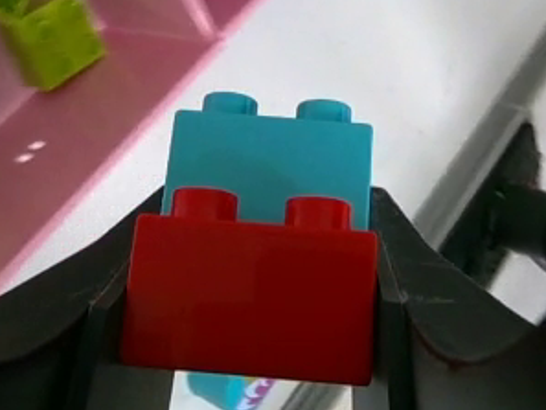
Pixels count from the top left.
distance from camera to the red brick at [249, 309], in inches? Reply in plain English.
I'd say 3.6 inches.

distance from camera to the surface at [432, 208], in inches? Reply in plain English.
I'd say 23.8 inches.

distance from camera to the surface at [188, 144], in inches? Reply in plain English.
I'd say 4.4 inches.

